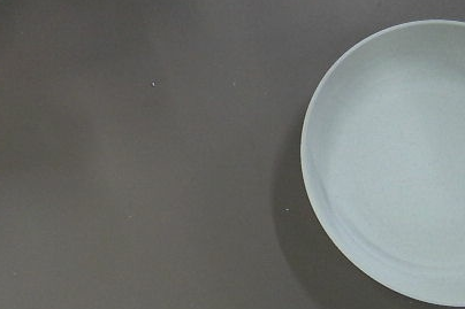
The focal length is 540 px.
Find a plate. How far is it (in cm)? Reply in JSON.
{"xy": [419, 138], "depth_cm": 39.0}
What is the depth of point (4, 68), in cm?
40.0
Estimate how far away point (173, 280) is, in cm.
37.5
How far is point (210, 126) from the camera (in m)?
0.393
